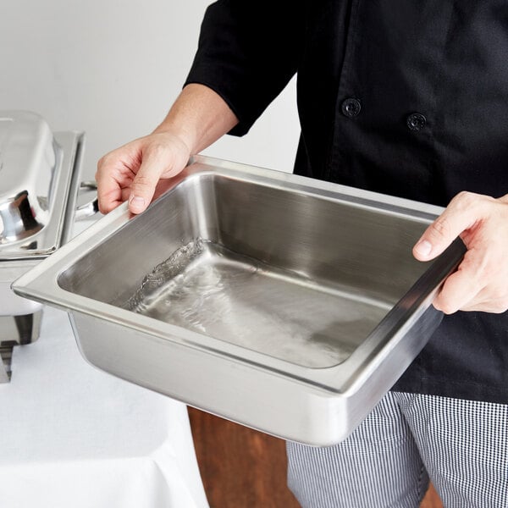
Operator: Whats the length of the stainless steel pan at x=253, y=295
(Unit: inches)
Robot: Around 15.0 in
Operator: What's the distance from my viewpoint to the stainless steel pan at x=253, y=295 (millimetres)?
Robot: Around 1061 mm
